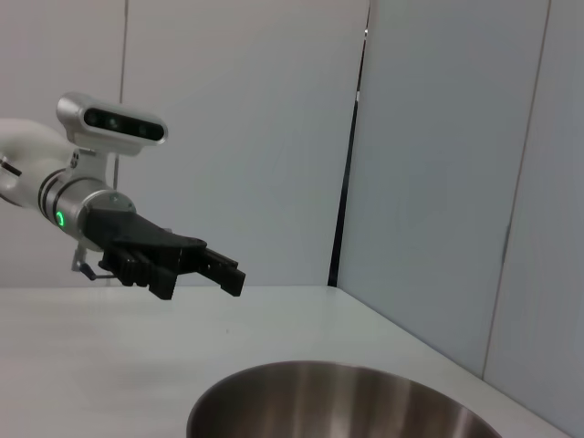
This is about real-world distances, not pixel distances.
Question: Distance from pixel x=328, y=403 to pixel x=151, y=185? Roughly is fine.
Answer: Roughly 54 centimeters.

Question: What's the length of the vector from pixel x=515, y=353 to pixel x=325, y=124? Roughly is fine.
Answer: It's about 52 centimeters.

Question: What is the distance between the camera and pixel x=325, y=124? Roughly is fine.
Answer: The camera is 101 centimeters from pixel x=325, y=124.

Question: Tell me how far into the scene pixel x=515, y=353 sits, measured from the camera. Roughly is fine.
Answer: Somewhere near 68 centimeters.

Question: How far into the scene is pixel x=151, y=185, counting from the camera? Roughly is fine.
Answer: 91 centimeters.

